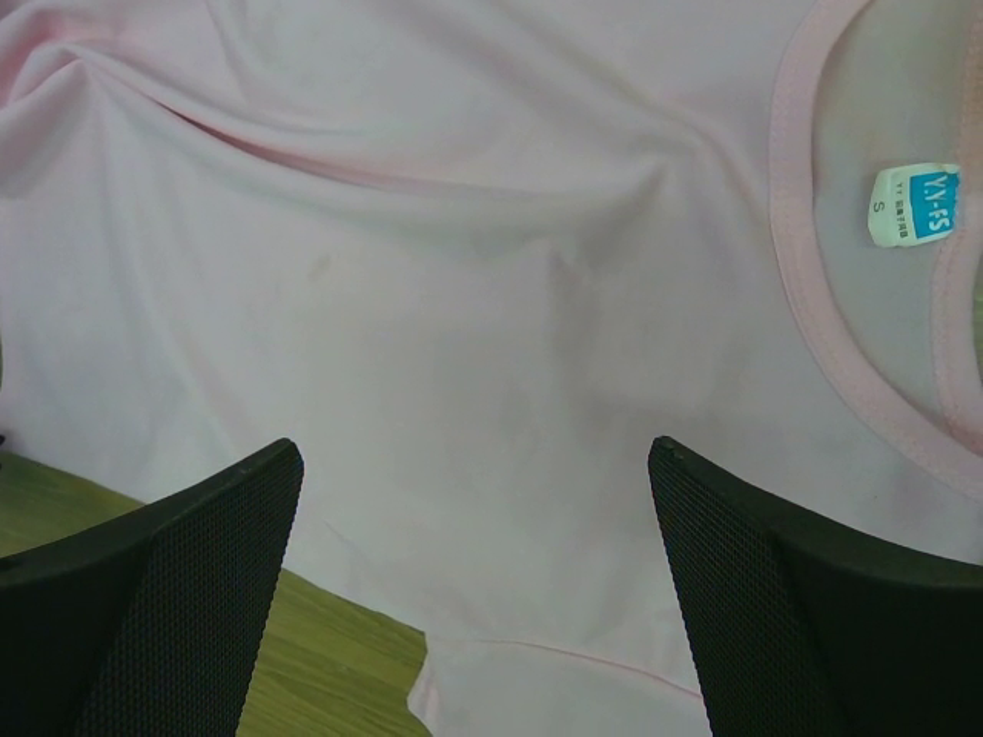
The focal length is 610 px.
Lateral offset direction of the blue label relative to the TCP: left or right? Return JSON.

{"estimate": "right"}

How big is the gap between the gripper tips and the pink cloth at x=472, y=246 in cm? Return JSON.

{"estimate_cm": 14.1}

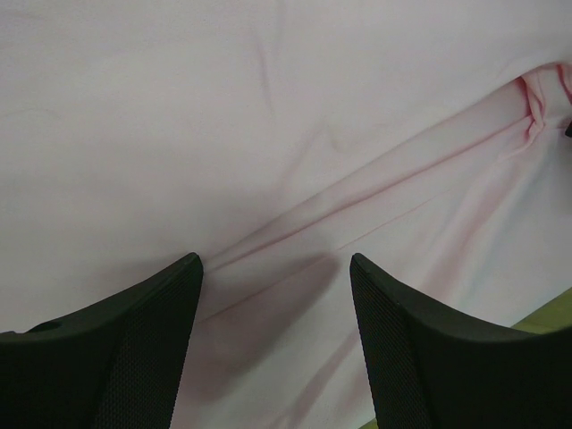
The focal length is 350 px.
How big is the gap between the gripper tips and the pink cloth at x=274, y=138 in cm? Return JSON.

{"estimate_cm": 5.7}

